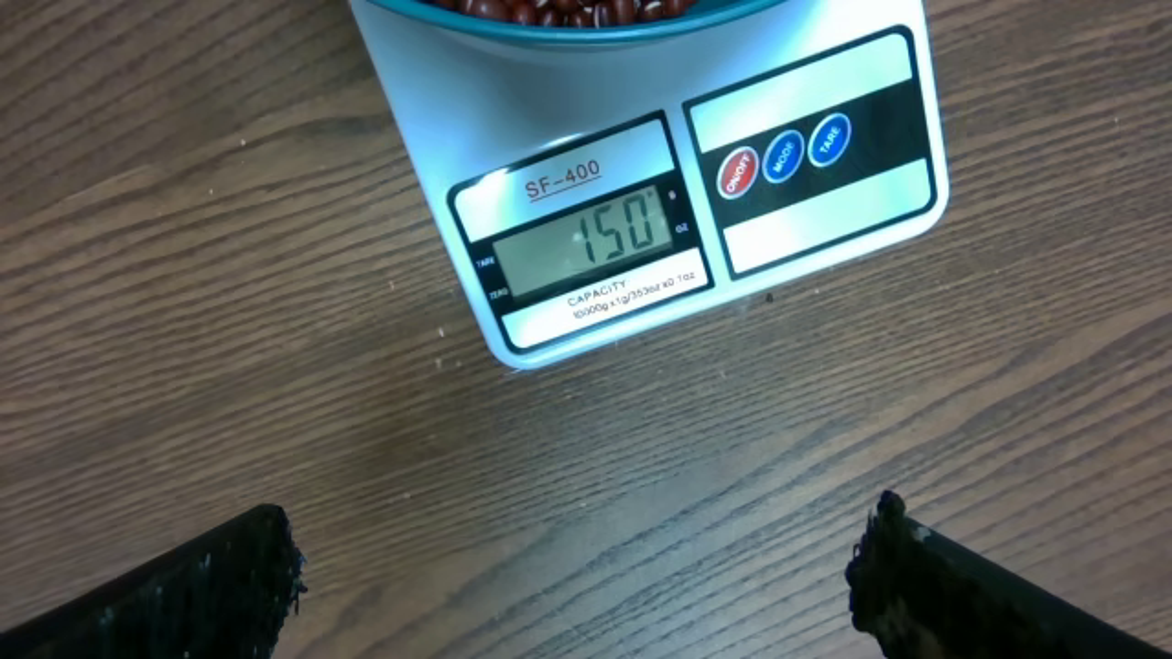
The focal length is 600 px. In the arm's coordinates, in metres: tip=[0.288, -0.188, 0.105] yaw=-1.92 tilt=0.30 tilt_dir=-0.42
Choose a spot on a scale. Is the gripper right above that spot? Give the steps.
Scale: at (656, 174)
Where the gripper would land: (579, 376)
Error right in the image ≈ 0.022 m
Error up in the image ≈ 0.065 m
Image right, in the arm's axes = (cos(yaw), sin(yaw)) = (cos(-1.92), sin(-1.92)) = (-0.342, -0.940)
Image up, in the arm's axes = (-sin(yaw), cos(yaw)) = (0.940, -0.342)
Move = error right * image right + error up * image up = 0.022 * (-0.342, -0.940) + 0.065 * (0.940, -0.342) = (0.054, -0.043) m
Target = tip + move = (0.288, -0.188) + (0.054, -0.043) = (0.342, -0.231) m
Distance to move = sqrt(0.054^2 + (-0.043)^2) = 0.069 m
Lined up (within 0.02 m)? 0.069 >= 0.02, so no
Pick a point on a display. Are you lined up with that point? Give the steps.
Display: at (608, 235)
Where the gripper would land: (579, 376)
Error right in the image ≈ 0.008 m
Error up in the image ≈ 0.048 m
Image right, in the arm's axes = (cos(yaw), sin(yaw)) = (cos(-1.92), sin(-1.92)) = (-0.342, -0.940)
Image up, in the arm's axes = (-sin(yaw), cos(yaw)) = (0.940, -0.342)
Move = error right * image right + error up * image up = 0.008 * (-0.342, -0.940) + 0.048 * (0.940, -0.342) = (0.042, -0.024) m
Target = tip + move = (0.288, -0.188) + (0.042, -0.024) = (0.330, -0.212) m
Distance to move = sqrt(0.042^2 + (-0.024)^2) = 0.048 m
Lined up (within 0.02 m)? 0.048 >= 0.02, so no
